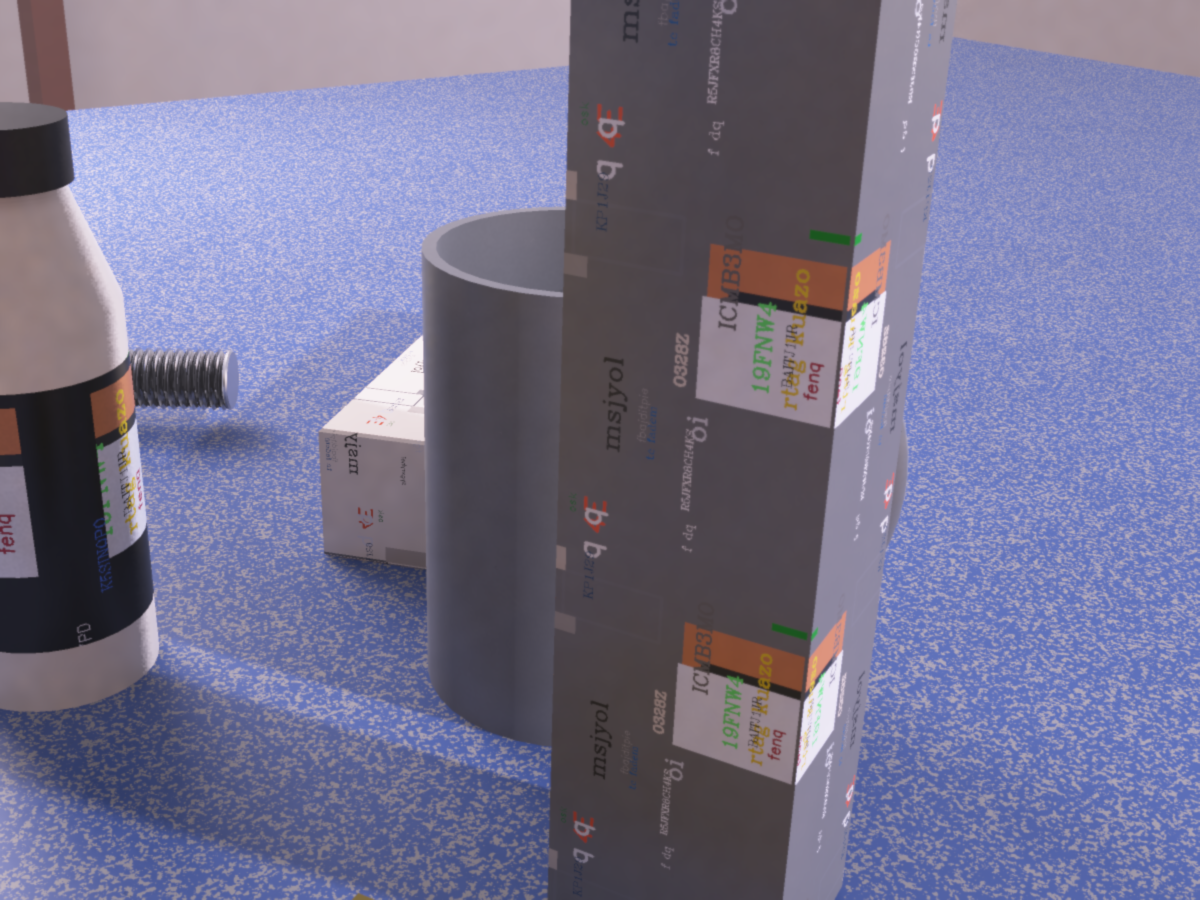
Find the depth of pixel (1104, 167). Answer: 87.8 centimetres
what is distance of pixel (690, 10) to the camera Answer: 18.8 centimetres
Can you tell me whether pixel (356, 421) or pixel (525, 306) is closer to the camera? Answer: pixel (525, 306)
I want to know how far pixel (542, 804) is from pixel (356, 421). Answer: 12.7 centimetres
